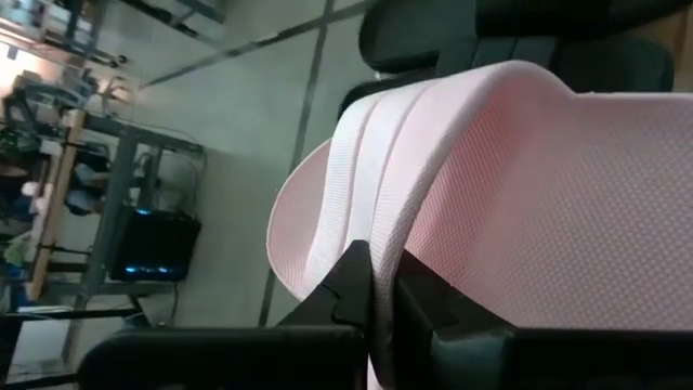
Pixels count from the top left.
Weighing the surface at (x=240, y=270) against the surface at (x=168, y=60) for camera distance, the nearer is the surface at (x=240, y=270).
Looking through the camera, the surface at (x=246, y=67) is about 259 centimetres away.
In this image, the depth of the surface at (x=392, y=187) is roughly 9 centimetres.
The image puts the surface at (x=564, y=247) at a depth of 13 centimetres.
